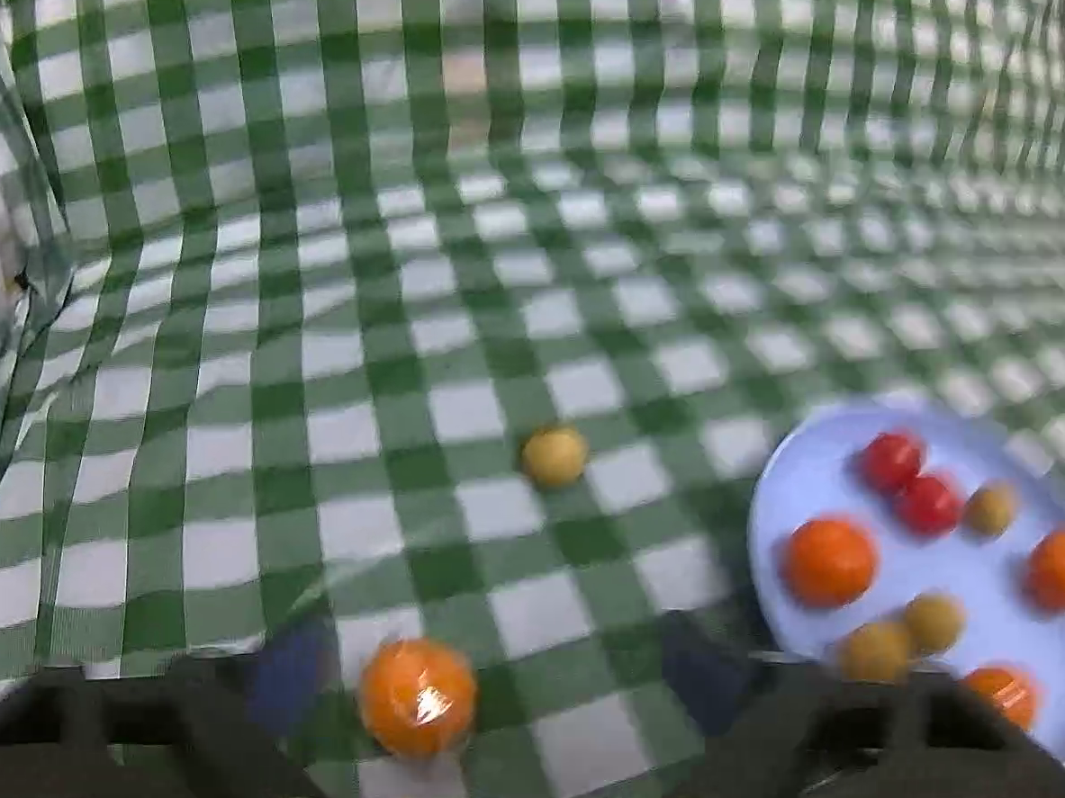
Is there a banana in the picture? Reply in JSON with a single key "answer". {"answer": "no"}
Estimate, in the real 3D scene, the distance from the orange seen at x=418, y=695 to the small yellowish fruit seen at x=554, y=454. In inches, please. No need to be exact. 5 inches
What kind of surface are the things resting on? a green-and-white checked cloth
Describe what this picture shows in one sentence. A dark gripper reaches over a green-and-white checked cloth with an orange fruit and a small yellowish ball-shaped item on it, beside a pale plate holding more round red, orange and yellowish items.
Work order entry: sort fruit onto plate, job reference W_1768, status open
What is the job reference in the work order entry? W_1768
